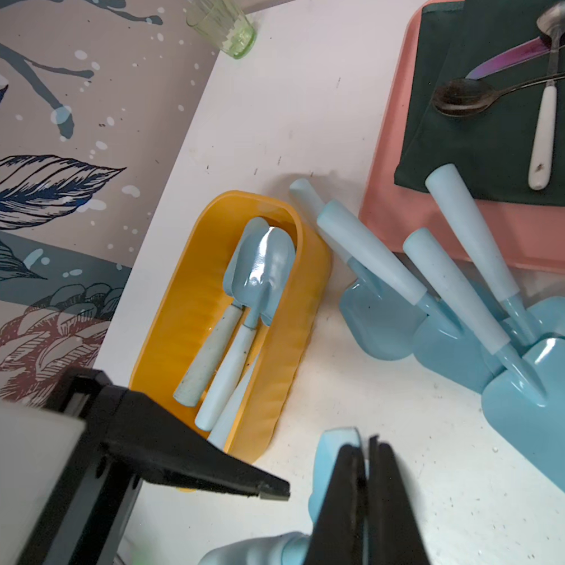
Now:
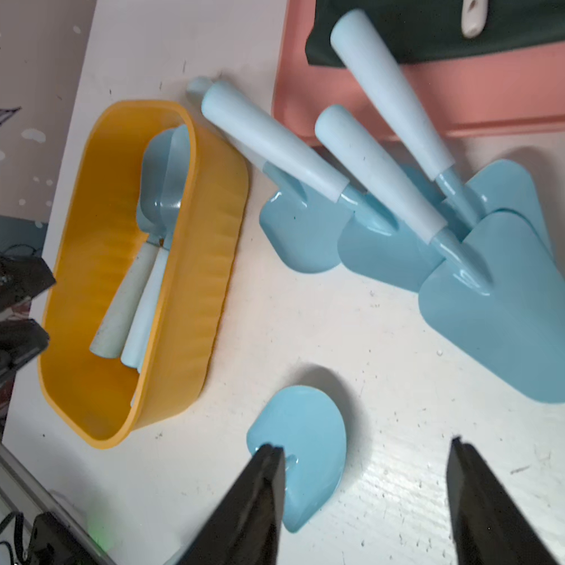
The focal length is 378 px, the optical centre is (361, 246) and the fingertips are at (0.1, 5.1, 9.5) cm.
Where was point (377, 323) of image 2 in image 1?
[438, 413]
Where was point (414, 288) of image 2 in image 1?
[478, 389]
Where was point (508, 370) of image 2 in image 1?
[559, 475]
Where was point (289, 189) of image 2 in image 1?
[367, 282]
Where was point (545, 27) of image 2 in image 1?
out of view
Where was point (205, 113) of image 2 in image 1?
[319, 223]
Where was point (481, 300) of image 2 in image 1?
[537, 410]
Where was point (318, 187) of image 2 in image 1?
[400, 291]
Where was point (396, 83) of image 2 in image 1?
[475, 220]
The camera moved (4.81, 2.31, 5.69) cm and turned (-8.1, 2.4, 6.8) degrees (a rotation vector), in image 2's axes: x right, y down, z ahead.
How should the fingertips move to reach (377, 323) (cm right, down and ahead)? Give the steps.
Same point in image 1: (438, 413)
Lens distortion: small
Corrected for the turn = (438, 413) rotated by (8.1, -2.4, -6.8) degrees = (433, 343)
Disparity in x = 433 - 377 = 56 px
Pixels from centre = 433 - 361 = 72 px
Depth = (focal length * move right - pixels from centre * move ahead) / disparity = (378 * 4.81 - 72 * 5.69) / 56 = (1818.18 - 409.68) / 56 = 1408.5 / 56 = 25.2 cm
Right of the camera ≈ 1.1 cm
Down from the camera ≈ 4.8 cm
Offset = (right, down, depth) - fingertips = (1.1, 4.8, 25.2) - (0.1, 5.1, 9.5) = (1.0, -0.3, 15.7) cm
Would closing now pinch that exact spot? no
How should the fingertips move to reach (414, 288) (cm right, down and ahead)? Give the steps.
Same point in image 1: (478, 389)
Lens distortion: small
Corrected for the turn = (478, 389) rotated by (8.1, -2.4, -6.8) degrees = (469, 316)
Disparity in x = 469 - 414 = 55 px
Pixels from centre = 469 - 361 = 108 px
Depth = (focal length * move right - pixels from centre * move ahead) / disparity = (378 * 4.81 - 108 * 5.69) / 55 = (1818.18 - 614.52) / 55 = 1203.66 / 55 = 21.9 cm
Right of the camera = (x - centre x) * depth / focal length = (414 - 361) * 21.9 / 378 = 3.1 cm
Down from the camera = (y - centre y) * depth / focal length = (288 - 246) * 21.9 / 378 = 2.4 cm
Offset = (right, down, depth) - fingertips = (3.1, 2.4, 21.9) - (0.1, 5.1, 9.5) = (3.0, -2.7, 12.4) cm
Would closing now pinch that exact spot? no
